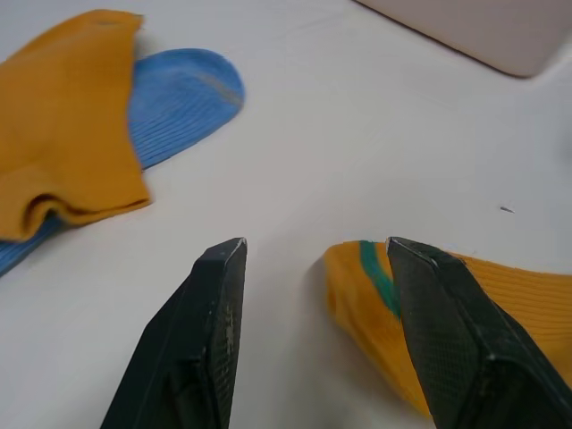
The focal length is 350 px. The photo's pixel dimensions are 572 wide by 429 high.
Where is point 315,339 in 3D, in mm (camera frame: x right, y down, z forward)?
(11, 49, 136)

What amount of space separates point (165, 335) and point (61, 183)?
131mm

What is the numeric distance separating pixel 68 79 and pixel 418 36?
31.0 centimetres

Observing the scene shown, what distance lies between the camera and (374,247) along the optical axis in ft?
0.471

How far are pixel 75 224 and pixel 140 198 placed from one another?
0.098 feet

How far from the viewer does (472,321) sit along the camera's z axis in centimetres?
6.0

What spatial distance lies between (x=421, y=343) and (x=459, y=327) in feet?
0.060

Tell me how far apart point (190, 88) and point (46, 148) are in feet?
0.292

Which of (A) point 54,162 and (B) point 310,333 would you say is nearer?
(B) point 310,333

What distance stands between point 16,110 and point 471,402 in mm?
226

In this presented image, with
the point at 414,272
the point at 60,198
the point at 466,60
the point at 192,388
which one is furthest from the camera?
the point at 466,60

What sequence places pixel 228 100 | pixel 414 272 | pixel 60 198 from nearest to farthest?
pixel 414 272 < pixel 60 198 < pixel 228 100

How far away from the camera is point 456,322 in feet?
0.207

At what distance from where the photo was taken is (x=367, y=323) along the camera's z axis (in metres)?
0.127

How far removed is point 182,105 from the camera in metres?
0.211

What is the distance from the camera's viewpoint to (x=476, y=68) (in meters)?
0.318

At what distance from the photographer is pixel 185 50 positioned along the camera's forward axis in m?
0.238

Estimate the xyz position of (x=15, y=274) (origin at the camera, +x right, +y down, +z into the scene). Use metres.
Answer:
(-0.108, 0.025, 0.139)

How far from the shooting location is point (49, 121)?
180 millimetres

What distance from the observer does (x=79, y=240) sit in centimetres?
15.2

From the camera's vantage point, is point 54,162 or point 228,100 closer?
point 54,162

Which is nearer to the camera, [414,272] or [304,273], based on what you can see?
[414,272]

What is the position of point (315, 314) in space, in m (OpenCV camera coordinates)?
(0.011, 0.041, 0.143)
